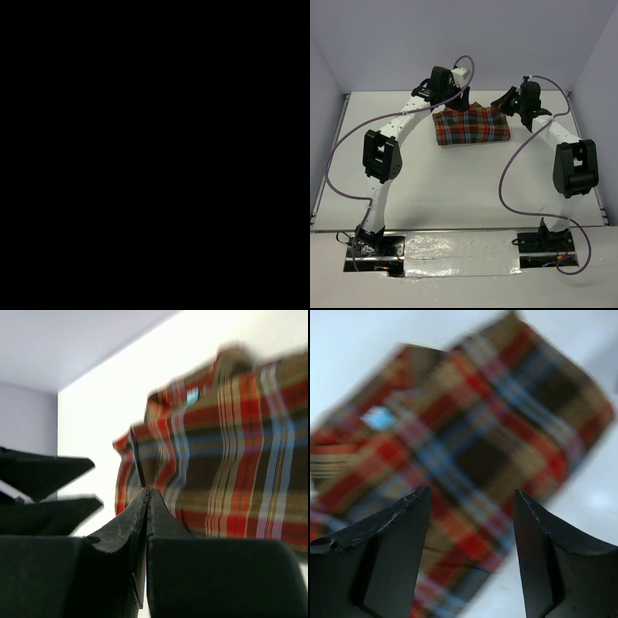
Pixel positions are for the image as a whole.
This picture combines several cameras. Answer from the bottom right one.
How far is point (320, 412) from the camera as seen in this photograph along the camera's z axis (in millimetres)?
290

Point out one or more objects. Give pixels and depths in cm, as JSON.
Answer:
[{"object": "small light blue neck label", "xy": [378, 418], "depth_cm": 28.6}, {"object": "shirt", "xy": [481, 434], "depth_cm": 27.2}]

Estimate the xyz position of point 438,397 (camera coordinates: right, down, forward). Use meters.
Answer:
(-0.024, -0.064, 0.265)

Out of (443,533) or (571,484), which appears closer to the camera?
(443,533)

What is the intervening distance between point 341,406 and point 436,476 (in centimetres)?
12.8

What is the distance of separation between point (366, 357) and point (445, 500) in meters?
0.18

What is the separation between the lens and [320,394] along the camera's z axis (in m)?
0.29

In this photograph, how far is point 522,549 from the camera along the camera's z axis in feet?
0.36

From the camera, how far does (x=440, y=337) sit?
1.020ft

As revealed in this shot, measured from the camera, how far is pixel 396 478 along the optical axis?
0.841 ft

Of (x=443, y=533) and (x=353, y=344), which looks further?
(x=353, y=344)

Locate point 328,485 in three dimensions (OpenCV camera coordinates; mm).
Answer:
(-121, 19, 249)

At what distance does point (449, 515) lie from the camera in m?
0.25

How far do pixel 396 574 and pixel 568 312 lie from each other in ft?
1.21

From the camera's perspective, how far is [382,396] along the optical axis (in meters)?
0.29

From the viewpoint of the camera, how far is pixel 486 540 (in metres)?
0.26

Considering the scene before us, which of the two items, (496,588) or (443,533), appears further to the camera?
(496,588)
